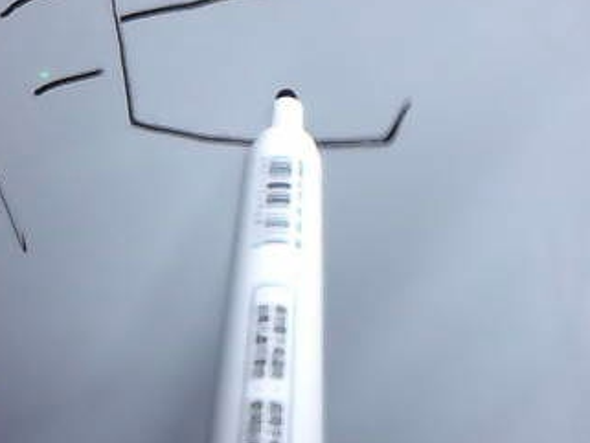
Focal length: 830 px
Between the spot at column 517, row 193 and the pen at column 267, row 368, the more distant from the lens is the spot at column 517, row 193.
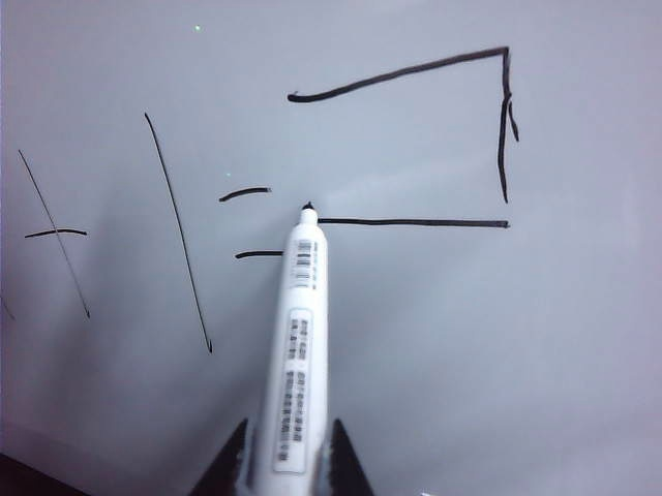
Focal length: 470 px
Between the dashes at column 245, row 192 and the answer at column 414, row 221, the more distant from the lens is the dashes.
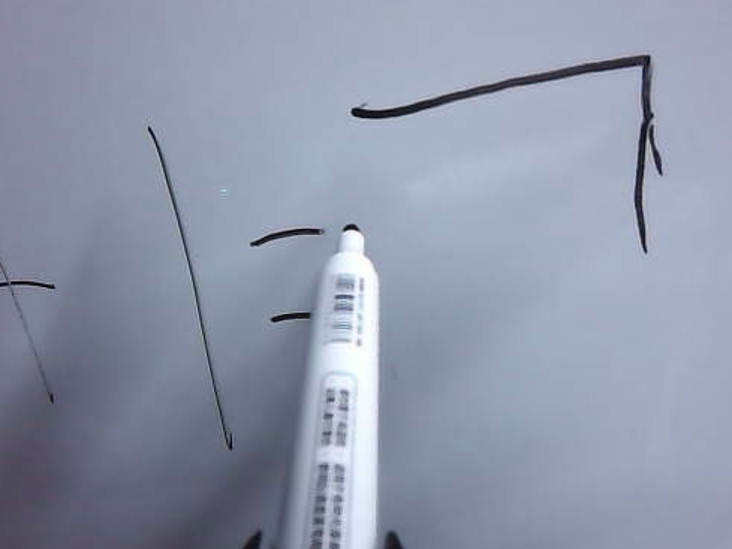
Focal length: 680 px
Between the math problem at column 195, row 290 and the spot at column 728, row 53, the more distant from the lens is the math problem at column 195, row 290.
